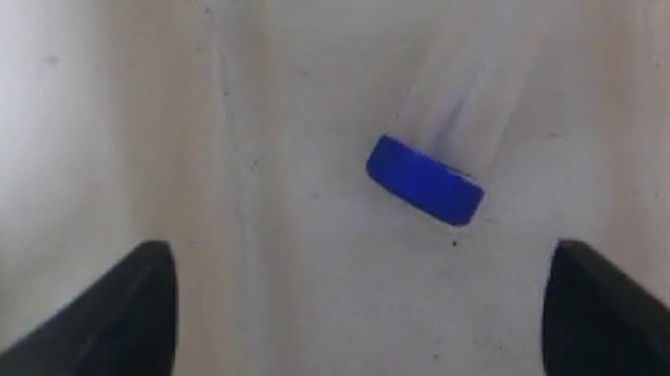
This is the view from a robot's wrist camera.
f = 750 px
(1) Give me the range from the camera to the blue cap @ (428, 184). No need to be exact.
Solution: 20cm
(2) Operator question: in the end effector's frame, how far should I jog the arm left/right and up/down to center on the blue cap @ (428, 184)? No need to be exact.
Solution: right by 2cm and down by 2cm
